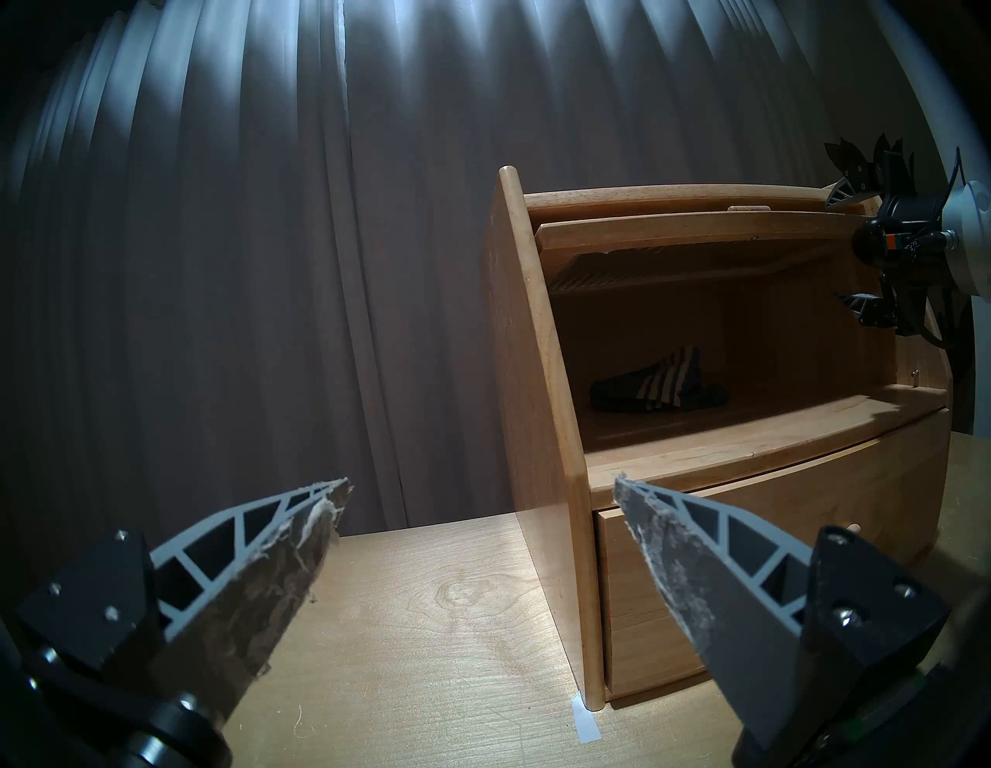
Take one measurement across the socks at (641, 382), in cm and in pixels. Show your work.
Actual span ~ 11.9 cm
Edge pixels: (590, 387), (701, 377)
Span in the image = sqrt((701 - 590)**2 + (387 - 377)**2) = 111 px
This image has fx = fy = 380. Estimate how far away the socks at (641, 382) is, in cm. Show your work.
Depth = focal length * actual span / span in the image = 380 * 11.9 / 111 = 40.7 cm
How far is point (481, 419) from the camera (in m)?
1.05
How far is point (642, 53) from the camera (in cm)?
117.3
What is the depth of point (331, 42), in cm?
102.3
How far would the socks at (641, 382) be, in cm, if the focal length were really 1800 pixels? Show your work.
Depth = focal length * actual span / span in the image = 1800 * 11.9 / 111 = 193.0 cm
